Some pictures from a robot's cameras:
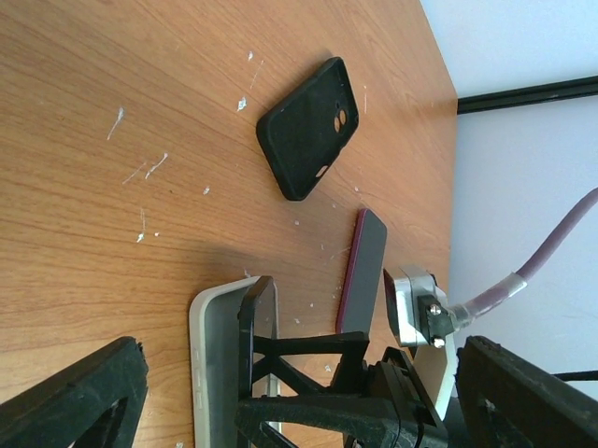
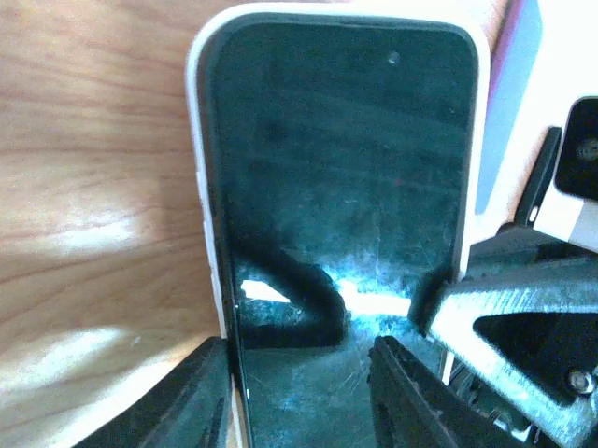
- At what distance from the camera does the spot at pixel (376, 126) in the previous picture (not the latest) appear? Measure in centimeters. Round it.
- 46 cm, roughly.
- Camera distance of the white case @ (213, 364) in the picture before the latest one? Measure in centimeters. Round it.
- Its depth is about 22 cm.
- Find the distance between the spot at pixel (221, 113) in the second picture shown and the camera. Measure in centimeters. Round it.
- About 8 cm from the camera.
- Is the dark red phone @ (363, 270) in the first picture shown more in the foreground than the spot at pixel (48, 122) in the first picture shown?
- Nope.
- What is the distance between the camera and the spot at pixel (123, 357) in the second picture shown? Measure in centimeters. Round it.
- The depth is 9 cm.
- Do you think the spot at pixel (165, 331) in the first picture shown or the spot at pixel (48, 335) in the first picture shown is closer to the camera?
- The closer one is the spot at pixel (48, 335) in the first picture shown.
